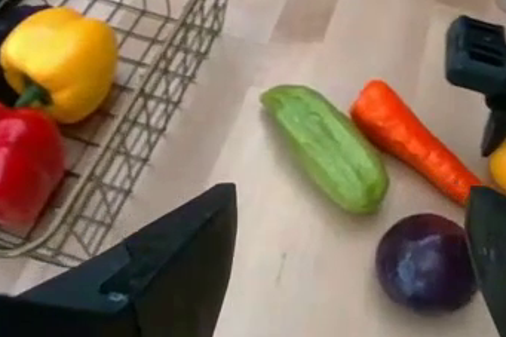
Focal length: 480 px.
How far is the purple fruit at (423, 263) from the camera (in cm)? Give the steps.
Actual size ≈ 6.2 cm
Edge pixels: (412, 215), (434, 312)
Apparent size = √((434 - 412)² + (312 - 215)²) = 99 px
Distance from the camera = focal length × actual size / apparent size = 480 × 6.2 / 99 = 30.1 cm
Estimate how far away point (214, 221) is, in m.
0.092
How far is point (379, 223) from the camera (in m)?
0.371
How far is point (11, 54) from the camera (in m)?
0.349
